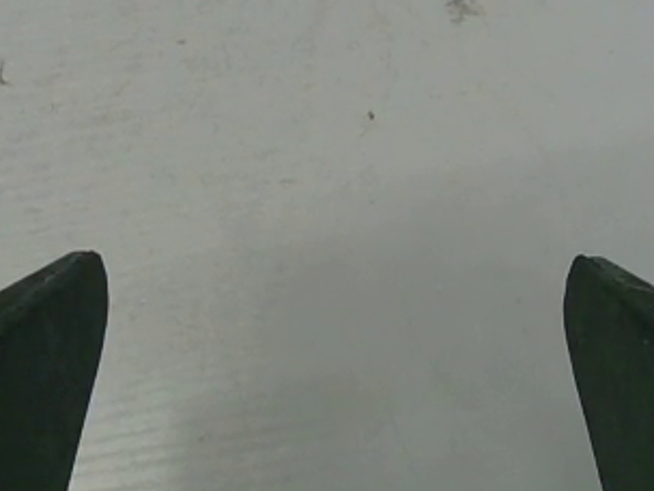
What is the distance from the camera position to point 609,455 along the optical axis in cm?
12.8

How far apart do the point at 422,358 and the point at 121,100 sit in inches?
4.52

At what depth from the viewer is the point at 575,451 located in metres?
0.219

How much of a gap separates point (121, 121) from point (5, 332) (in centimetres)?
14.9

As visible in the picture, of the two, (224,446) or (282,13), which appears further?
(282,13)

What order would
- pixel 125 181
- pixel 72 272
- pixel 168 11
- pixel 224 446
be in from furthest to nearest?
pixel 168 11
pixel 125 181
pixel 224 446
pixel 72 272

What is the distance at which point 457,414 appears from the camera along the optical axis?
0.222 m

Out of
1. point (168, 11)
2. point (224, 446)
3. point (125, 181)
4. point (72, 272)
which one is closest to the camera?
point (72, 272)

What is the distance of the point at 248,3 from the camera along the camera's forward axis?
0.865 feet

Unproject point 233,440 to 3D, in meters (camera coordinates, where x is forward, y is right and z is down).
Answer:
(0.217, -0.023, 0.048)

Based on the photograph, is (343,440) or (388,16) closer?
(343,440)

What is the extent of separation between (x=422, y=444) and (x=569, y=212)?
7.9 centimetres

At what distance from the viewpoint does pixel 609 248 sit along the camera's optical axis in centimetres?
23.9

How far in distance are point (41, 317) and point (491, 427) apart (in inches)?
5.29

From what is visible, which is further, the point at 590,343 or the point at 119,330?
the point at 119,330

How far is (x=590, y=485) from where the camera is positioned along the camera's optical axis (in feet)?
0.711

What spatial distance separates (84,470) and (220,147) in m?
0.093

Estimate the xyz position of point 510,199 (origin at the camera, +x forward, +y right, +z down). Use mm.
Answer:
(243, 53, -14)

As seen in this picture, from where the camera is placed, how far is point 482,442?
0.719 feet

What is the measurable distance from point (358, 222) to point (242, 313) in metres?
0.041

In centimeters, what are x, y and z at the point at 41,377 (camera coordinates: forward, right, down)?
(12.2, -4.0, 1.8)

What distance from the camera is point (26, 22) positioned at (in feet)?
0.846

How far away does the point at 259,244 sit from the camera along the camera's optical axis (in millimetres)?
236
